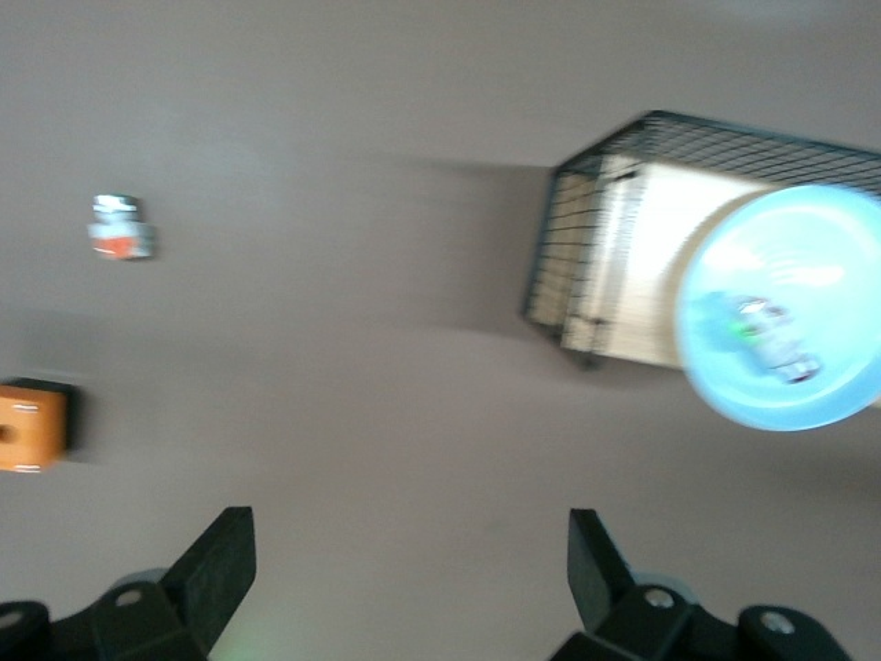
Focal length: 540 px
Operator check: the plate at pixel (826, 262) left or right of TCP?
right

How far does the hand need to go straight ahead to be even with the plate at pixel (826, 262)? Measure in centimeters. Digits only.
25.1

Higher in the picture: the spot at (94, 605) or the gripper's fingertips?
the gripper's fingertips

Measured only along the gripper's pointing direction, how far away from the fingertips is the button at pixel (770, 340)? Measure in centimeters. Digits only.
22.3

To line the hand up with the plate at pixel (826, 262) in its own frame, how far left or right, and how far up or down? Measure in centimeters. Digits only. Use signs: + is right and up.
(30.3, 9.7)

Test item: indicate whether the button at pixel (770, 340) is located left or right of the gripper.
right

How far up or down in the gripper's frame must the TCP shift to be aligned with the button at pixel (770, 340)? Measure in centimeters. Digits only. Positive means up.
4.0

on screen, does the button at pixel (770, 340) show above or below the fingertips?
above

